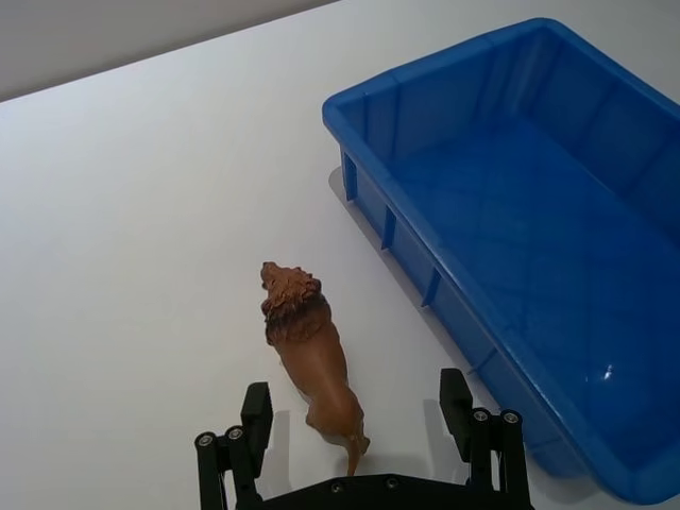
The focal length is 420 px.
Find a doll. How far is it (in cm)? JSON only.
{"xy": [310, 362], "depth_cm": 18.5}
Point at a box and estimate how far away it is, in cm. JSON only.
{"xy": [510, 235], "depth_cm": 27.0}
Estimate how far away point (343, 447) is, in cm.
21.0
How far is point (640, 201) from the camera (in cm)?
26.7
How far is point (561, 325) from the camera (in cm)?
23.9
